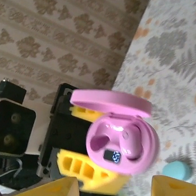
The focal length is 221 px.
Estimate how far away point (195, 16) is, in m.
0.548
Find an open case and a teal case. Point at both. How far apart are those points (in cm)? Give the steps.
Open case: at (122, 136), depth ≈ 14.7 cm
Teal case: at (177, 170), depth ≈ 44.0 cm
Difference across the image ≈ 16.8 cm
Depth difference = 44.0 − 14.7 = 29.3 cm
Straight-line distance = √(difference across the image² + depth difference²) = √(16.8² + 29.3²) = 33.8 cm
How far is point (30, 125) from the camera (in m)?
0.191
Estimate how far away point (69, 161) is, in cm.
18.5
